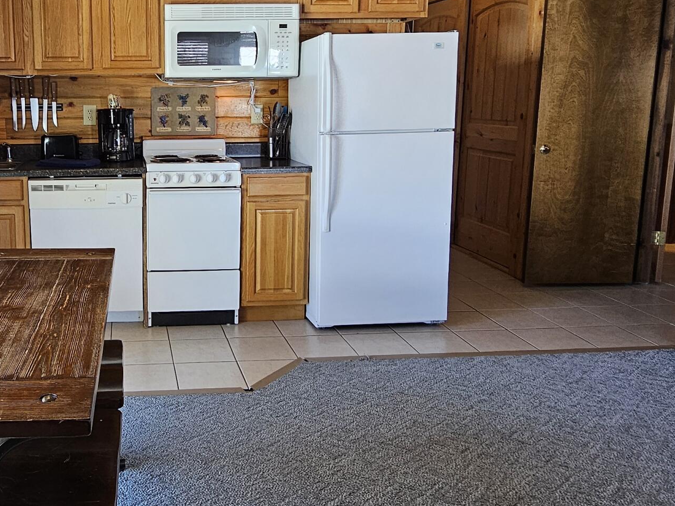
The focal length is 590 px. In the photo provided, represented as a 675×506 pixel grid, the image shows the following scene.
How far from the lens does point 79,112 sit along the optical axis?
3439 mm

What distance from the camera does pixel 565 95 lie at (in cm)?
436

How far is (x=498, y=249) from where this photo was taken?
5039mm

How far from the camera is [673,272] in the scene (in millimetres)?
5318

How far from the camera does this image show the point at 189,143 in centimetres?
362

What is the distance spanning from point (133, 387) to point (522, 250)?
303 cm

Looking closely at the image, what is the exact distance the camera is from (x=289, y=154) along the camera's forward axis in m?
3.78

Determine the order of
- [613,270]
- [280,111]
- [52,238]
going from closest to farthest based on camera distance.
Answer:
[52,238]
[280,111]
[613,270]

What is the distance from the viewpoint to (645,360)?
349cm

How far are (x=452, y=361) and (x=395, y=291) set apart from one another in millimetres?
510

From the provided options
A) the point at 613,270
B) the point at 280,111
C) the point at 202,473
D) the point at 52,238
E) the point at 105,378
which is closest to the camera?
the point at 105,378

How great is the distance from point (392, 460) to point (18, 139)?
110 inches

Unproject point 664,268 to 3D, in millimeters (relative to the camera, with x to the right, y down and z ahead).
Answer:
(2246, 64, 5264)

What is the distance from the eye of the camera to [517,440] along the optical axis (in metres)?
2.57

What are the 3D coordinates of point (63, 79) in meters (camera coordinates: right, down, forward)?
(-1.73, -1.10, 3.35)

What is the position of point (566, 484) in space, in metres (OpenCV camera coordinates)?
(0.69, 0.75, 2.34)

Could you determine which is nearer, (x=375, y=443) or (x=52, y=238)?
(x=375, y=443)

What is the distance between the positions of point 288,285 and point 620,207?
244 centimetres

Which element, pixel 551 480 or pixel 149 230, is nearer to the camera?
pixel 551 480

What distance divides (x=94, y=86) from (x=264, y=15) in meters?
1.15

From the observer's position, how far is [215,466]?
2113mm

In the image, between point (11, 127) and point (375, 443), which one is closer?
point (375, 443)

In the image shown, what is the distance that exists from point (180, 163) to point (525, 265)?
2.59 m
